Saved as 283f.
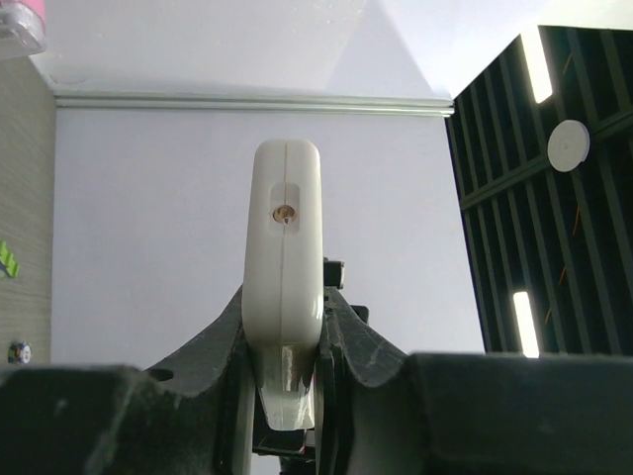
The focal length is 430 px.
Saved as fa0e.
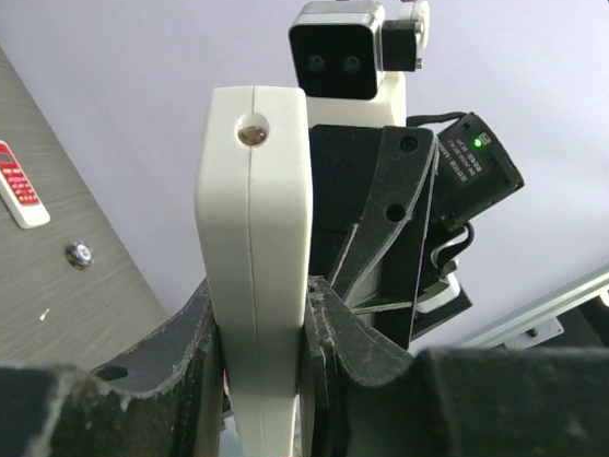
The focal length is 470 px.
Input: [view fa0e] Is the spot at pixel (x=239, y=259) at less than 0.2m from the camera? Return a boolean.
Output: True
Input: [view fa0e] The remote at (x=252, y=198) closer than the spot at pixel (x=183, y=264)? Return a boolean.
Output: True
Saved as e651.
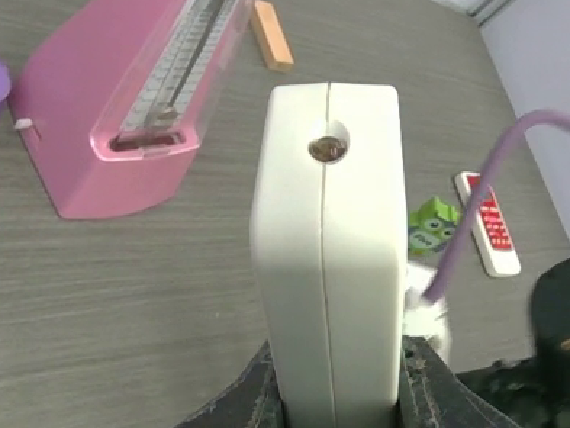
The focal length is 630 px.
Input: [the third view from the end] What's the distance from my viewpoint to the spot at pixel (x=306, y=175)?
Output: Its depth is about 0.103m.
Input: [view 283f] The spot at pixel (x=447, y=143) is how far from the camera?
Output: I'd say 1.108m.
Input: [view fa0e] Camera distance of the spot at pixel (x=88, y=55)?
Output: Roughly 0.827m.
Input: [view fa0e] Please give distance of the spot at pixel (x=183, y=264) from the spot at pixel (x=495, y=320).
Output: Around 0.584m.
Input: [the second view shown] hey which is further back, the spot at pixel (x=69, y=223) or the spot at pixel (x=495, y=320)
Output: That's the spot at pixel (x=495, y=320).
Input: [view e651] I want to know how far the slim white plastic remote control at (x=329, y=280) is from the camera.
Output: 0.081m.
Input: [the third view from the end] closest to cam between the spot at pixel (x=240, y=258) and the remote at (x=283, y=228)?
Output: Looks like the remote at (x=283, y=228).
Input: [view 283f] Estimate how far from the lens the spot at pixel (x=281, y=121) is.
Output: Estimated at 1.010m.
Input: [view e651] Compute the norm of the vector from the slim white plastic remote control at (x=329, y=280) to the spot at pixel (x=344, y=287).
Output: 0.002m
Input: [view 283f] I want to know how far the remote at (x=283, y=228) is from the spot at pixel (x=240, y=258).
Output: They're about 0.837m apart.
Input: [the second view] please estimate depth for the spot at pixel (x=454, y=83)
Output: The camera is 0.819m from the spot at pixel (x=454, y=83).
